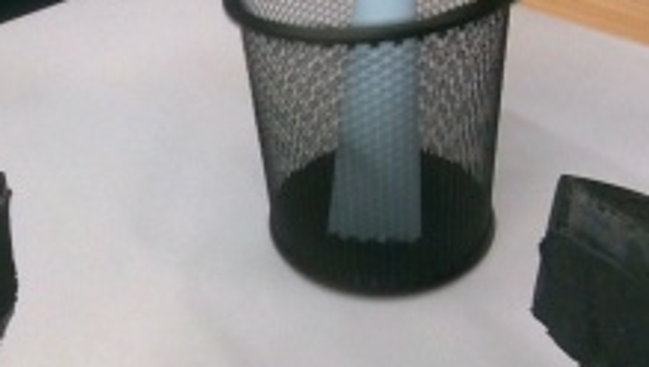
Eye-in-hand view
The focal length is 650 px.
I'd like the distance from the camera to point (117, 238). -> 258 mm.
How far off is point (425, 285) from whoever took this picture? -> 226 mm.
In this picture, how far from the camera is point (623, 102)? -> 304 mm.
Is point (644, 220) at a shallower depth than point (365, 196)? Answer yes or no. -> Yes.
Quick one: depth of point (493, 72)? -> 192 mm.
